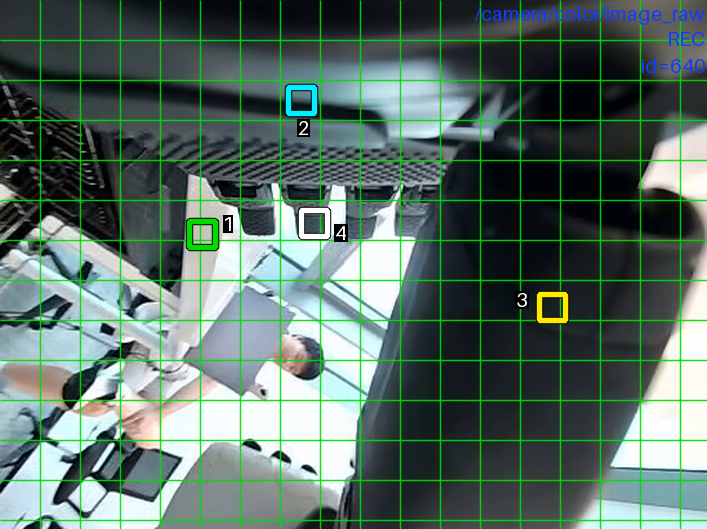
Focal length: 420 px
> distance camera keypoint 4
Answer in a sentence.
Keypoint 4 is at a depth of 16.9 centimetres.
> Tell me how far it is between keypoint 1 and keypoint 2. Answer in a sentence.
Going straight from keypoint 1 to keypoint 2 covers 41.8 centimetres.
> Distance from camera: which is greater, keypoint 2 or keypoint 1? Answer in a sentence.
Between keypoint 2 and keypoint 1, the greater distance from the camera belongs to keypoint 1.
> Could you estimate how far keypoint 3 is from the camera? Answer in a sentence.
Looking through the camera, keypoint 3 is about 4.2 centimetres away.
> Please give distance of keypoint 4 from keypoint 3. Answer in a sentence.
The real-world distance between keypoint 4 and keypoint 3 is approximately 13.3 centimetres.
